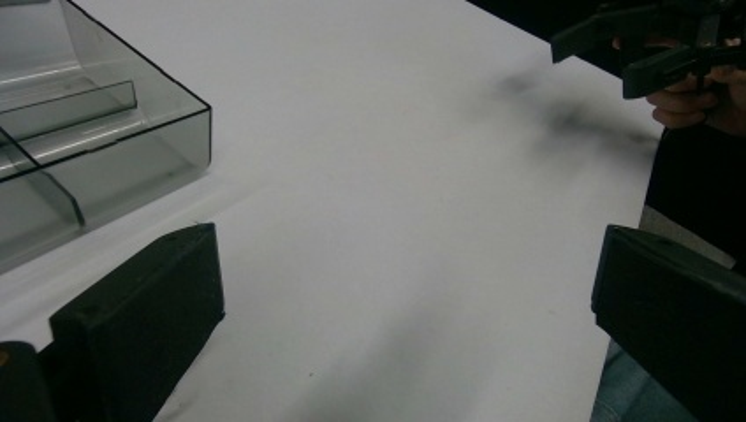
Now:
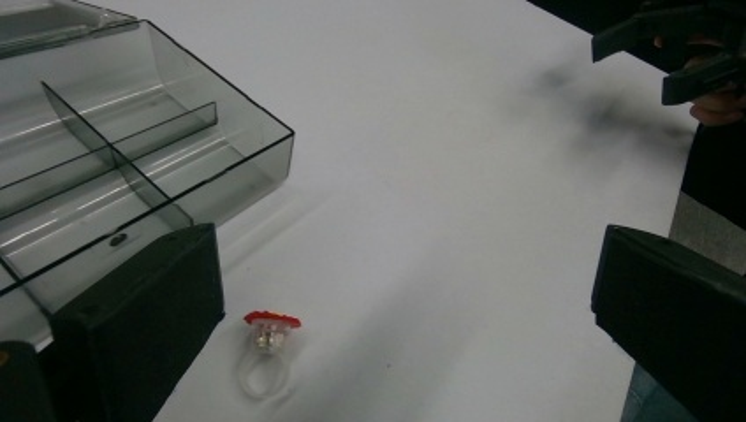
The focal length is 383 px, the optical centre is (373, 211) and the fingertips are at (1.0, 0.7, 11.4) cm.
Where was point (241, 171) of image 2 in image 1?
[147, 148]
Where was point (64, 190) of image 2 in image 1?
out of view
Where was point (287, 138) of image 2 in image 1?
[203, 112]
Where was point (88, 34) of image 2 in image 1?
out of view
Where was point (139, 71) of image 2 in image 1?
[56, 54]
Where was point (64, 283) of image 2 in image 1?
out of view
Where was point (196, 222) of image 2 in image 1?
[86, 203]
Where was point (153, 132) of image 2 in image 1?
[50, 109]
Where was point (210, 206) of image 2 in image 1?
[118, 191]
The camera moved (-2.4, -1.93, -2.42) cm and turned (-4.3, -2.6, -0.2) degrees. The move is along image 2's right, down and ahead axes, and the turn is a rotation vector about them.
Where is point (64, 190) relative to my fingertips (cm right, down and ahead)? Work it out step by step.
Match in image 1: out of view, so can't triangulate
Estimated depth ≈ 18.1 cm
Right of the camera ≈ -14.8 cm
Down from the camera ≈ -1.0 cm
From the fingertips = (right, down, depth) − fingertips = (-14.8, -1.0, 18.1) − (1.0, 0.7, 11.4) = (-15.8, -1.7, 6.7) cm
Between the fingers? no
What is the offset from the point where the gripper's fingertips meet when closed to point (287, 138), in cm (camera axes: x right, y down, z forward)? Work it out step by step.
Match in image 1: (203, 112)
Lens distortion: small
With the camera's turn undone = (203, 112) rotated by (4.3, 2.6, 0.2) degrees = (220, 82)
Parallax in x = 220 − 287 = -67 px
Pixels from centre = 220 − 373 = -153 px
Depth = (focal length × move right − pixels from centre × move ahead) ÷ parallax = (383 × (-2.4) − (-153) × (-2.42)) ÷ (-67) = (-919.2 − 370.26) ÷ (-67) = -1289.46 ÷ (-67) = 19.2 cm
Right of the camera = (x − centre x) × depth ÷ focal length = (287 − 373) × 19.2 ÷ 383 = -4.3 cm
Down from the camera = (y − centre y) × depth ÷ focal length = (138 − 211) × 19.2 ÷ 383 = -3.7 cm
From the fingertips = (right, down, depth) − fingertips = (-4.3, -3.7, 19.2) − (1.0, 0.7, 11.4) = (-5.3, -4.4, 7.8) cm
Between the fingers? no
